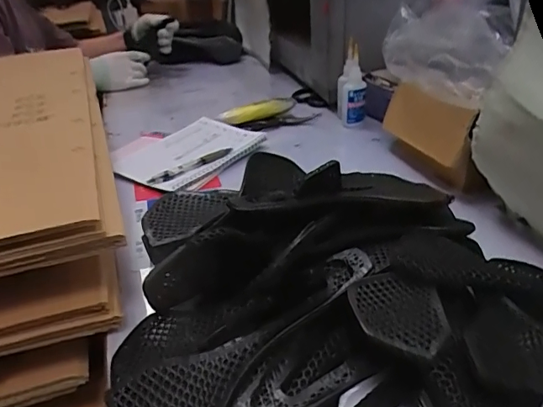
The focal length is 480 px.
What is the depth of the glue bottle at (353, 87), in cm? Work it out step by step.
Edges: (351, 37), (351, 127)
Real span: about 14.9 cm
Span in pixels = 127 - 37 = 90 px
Distance from the camera = focal length * real span / span in pixels = 480 * 14.9 / 90 = 79.5 cm
